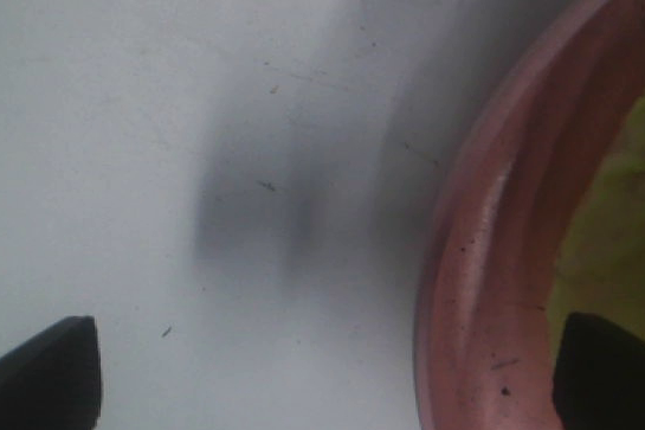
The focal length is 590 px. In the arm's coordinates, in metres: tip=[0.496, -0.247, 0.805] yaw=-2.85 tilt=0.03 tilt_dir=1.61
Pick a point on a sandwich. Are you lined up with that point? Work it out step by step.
Sandwich: at (625, 229)
Going straight down, the gripper lands at: (327, 247)
Offset right in the image ≈ 0.069 m
Offset up in the image ≈ 0.018 m
Image right, in the arm's axes = (cos(yaw), sin(yaw)) = (cos(-2.85), sin(-2.85)) = (-0.958, -0.287)
Image up, in the arm's axes = (-sin(yaw), cos(yaw)) = (0.287, -0.958)
Move = offset right × image right + offset up × image up = 0.069 × (-0.958, -0.287) + 0.018 × (0.287, -0.958) = (-0.061, -0.037) m
Goal = tip + move = (0.496, -0.247) + (-0.061, -0.037) = (0.435, -0.284) m
Length of the move = √((-0.061)² + (-0.037)²) = 0.071 m
Lined up (within 0.02 m)? 0.071 ≥ 0.02, so no
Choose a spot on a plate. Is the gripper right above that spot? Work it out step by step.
Plate: at (471, 334)
Going straight down, the gripper lands at: (327, 247)
Offset right in the image ≈ 0.040 m
Offset up in the image ≈ -0.019 m
Image right, in the arm's axes = (cos(yaw), sin(yaw)) = (cos(-2.85), sin(-2.85)) = (-0.958, -0.287)
Image up, in the arm's axes = (-sin(yaw), cos(yaw)) = (0.287, -0.958)
Move = offset right × image right + offset up × image up = 0.040 × (-0.958, -0.287) + (-0.019) × (0.287, -0.958) = (-0.044, 0.007) m
Goal = tip + move = (0.496, -0.247) + (-0.044, 0.007) = (0.452, -0.240) m
Length of the move = √((-0.044)² + 0.007²) = 0.045 m
Lined up (within 0.02 m)? 0.045 ≥ 0.02, so no
